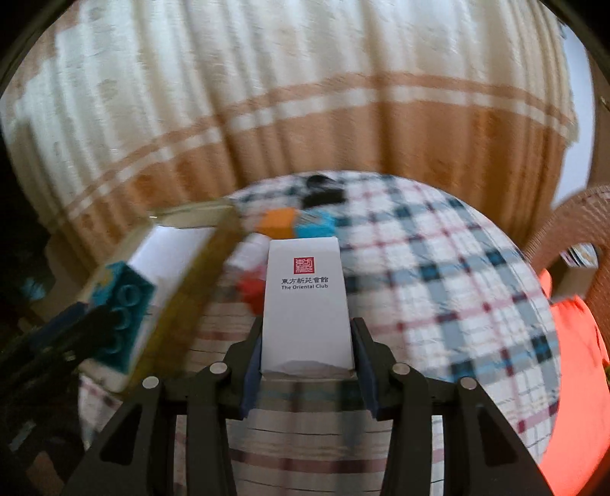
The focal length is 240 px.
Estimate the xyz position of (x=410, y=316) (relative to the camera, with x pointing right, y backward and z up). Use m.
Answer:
(0.086, -0.180, -0.045)

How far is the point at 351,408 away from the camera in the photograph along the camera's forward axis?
0.451 ft

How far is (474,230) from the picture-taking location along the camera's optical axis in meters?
0.22

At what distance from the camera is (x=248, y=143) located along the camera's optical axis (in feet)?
1.46

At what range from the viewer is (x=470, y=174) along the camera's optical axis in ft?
1.59

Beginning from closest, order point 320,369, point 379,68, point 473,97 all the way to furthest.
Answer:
point 320,369 → point 379,68 → point 473,97

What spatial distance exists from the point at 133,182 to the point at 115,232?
13.31 inches

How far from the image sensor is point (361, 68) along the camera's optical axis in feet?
0.96

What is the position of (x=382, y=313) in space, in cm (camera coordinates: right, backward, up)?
(6.4, -19.0, -4.3)

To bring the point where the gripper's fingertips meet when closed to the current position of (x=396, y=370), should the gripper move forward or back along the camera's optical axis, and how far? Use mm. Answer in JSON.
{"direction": "back", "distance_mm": 55}

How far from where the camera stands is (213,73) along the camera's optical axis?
1.099 ft

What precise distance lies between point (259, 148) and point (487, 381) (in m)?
0.52

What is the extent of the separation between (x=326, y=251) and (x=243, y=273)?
127mm

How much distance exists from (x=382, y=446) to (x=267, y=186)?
1.398 feet

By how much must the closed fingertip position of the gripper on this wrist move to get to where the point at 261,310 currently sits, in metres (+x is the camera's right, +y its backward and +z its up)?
(-0.044, -0.081, -0.008)

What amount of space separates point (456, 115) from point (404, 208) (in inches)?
13.52

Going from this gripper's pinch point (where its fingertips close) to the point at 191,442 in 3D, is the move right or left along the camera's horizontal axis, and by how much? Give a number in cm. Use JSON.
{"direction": "left", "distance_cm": 3.2}

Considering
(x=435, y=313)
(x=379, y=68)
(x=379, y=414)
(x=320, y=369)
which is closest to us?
(x=379, y=414)

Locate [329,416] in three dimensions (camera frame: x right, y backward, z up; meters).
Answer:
(0.015, -0.136, -0.106)

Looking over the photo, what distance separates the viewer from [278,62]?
1.022 feet

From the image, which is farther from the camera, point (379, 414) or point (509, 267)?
point (509, 267)

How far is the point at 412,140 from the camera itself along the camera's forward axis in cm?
40.1

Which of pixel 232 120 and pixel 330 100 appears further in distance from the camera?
pixel 232 120

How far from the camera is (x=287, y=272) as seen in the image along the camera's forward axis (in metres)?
0.12

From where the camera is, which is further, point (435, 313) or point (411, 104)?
point (411, 104)

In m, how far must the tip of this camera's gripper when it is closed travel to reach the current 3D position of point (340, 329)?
0.03

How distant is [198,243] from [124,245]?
138mm
